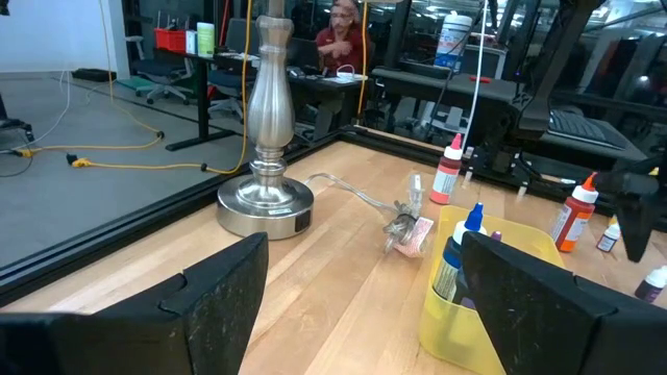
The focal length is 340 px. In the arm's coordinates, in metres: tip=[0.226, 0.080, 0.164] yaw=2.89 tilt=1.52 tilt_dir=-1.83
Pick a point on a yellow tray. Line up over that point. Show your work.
Yellow tray: at (454, 339)
Spot straight below the gripper: below the image
Gap right in the image ≈ 0.114 m
Gap up in the image ≈ 0.116 m
Image right, in the arm's axes = (cos(yaw), sin(yaw)) = (cos(2.89), sin(2.89)) = (-0.969, 0.249)
Image up, in the arm's axes = (-sin(yaw), cos(yaw)) = (-0.249, -0.969)
Move = gap right × image right + gap up × image up = 0.114 × (-0.969, 0.249) + 0.116 × (-0.249, -0.969) = (-0.139, -0.084) m
Goal = tip + move = (0.226, 0.080) + (-0.139, -0.084) = (0.087, -0.004) m
Distance to move = √((-0.139)² + (-0.084)²) = 0.162 m
Lined up already (within 0.02 m)? 0.162 ≥ 0.02, so no
